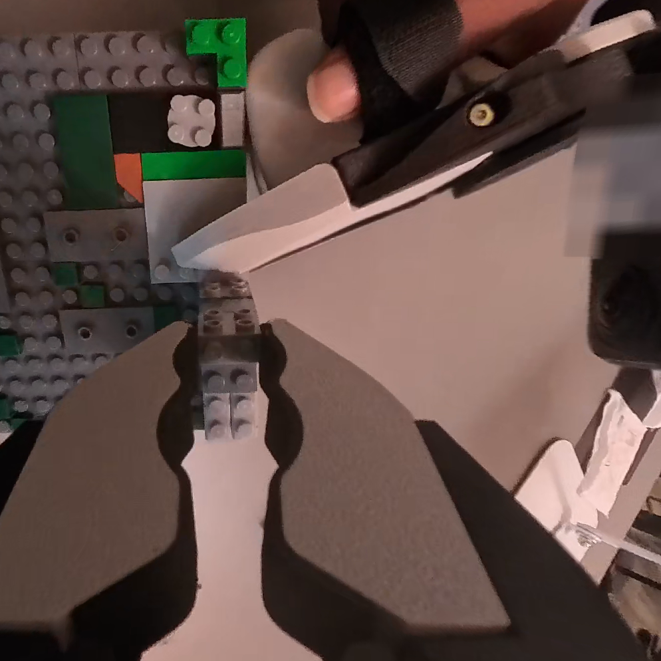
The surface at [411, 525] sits 8 cm from the camera.
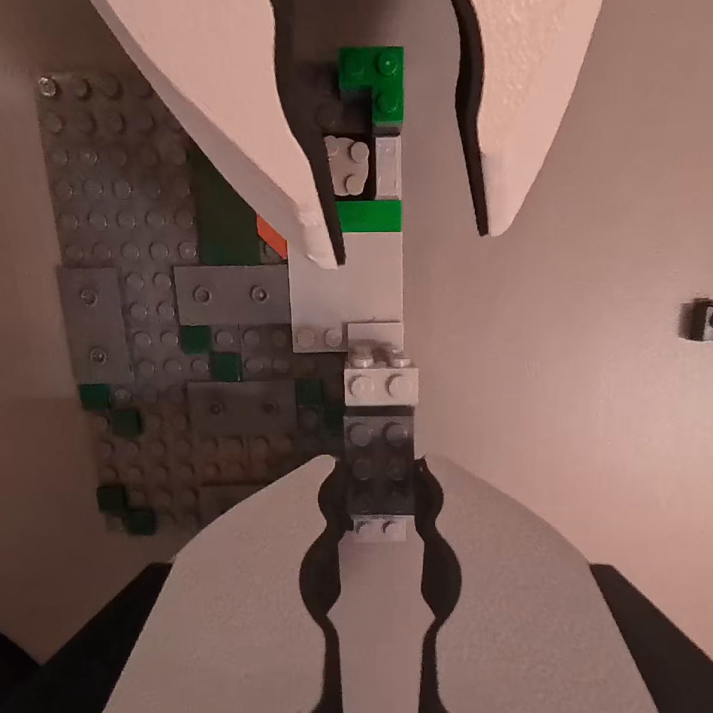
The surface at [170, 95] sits 11 cm from the camera.
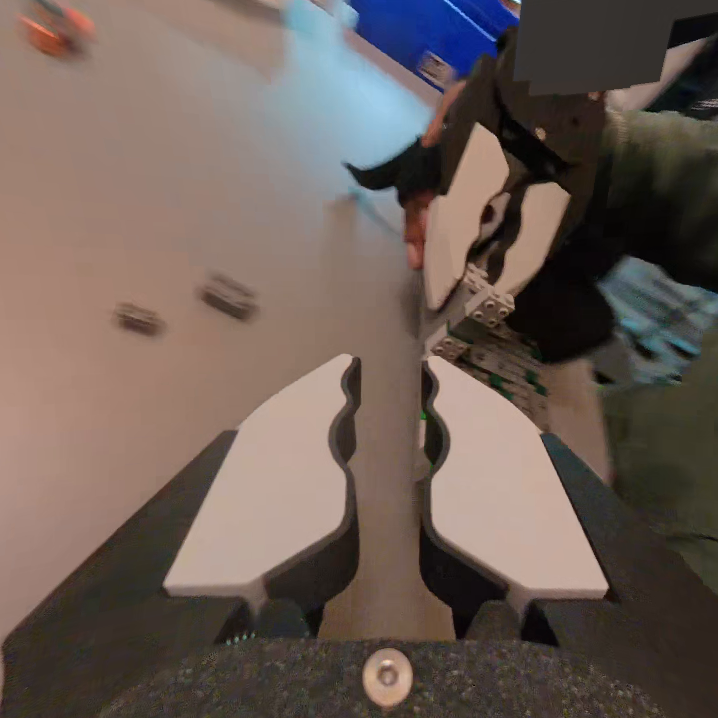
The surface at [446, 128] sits 21 cm from the camera.
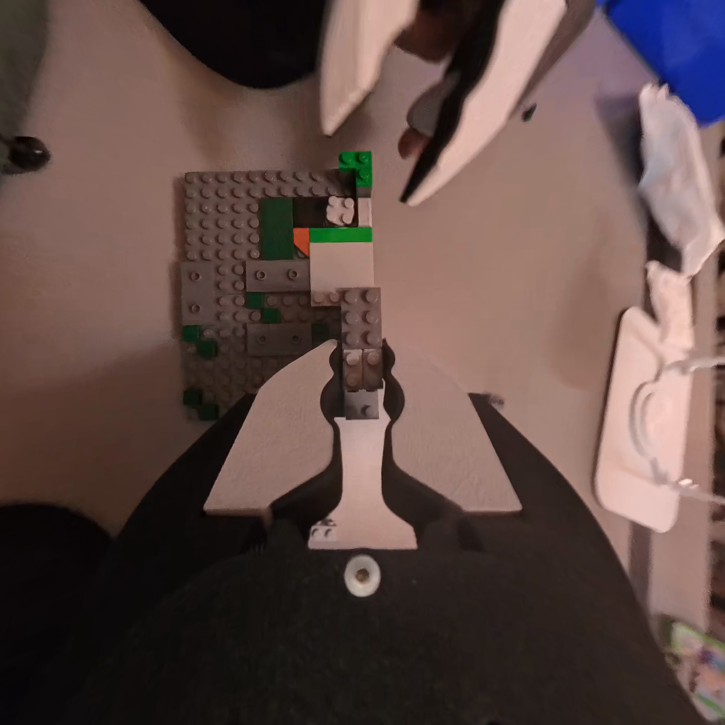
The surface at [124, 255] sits 16 cm from the camera.
